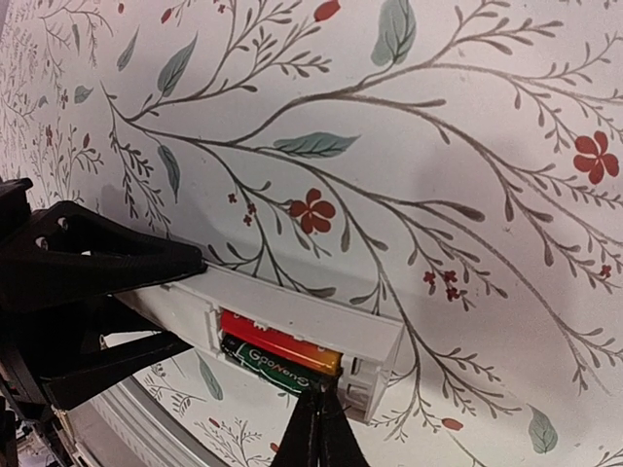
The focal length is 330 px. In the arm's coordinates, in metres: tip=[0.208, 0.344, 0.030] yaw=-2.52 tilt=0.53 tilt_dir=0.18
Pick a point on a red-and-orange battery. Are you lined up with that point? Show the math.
Red-and-orange battery: at (323, 360)
Going straight down, the gripper lands at: (348, 360)
Error right in the picture: about 0.002 m
Error up in the picture: about 0.015 m
Picture right, in the arm's axes = (cos(yaw), sin(yaw)) = (cos(-2.52), sin(-2.52)) = (-0.813, -0.582)
Picture up, in the arm's axes = (-sin(yaw), cos(yaw)) = (0.582, -0.813)
Move = error right * picture right + error up * picture up = 0.002 * (-0.813, -0.582) + 0.015 * (0.582, -0.813) = (0.007, -0.013) m
Goal = tip + move = (0.208, 0.344) + (0.007, -0.013) = (0.215, 0.331) m
Length of the move = sqrt(0.007^2 + (-0.013)^2) = 0.015 m
Lined up (within 0.02 m)? 0.015 < 0.02, so yes
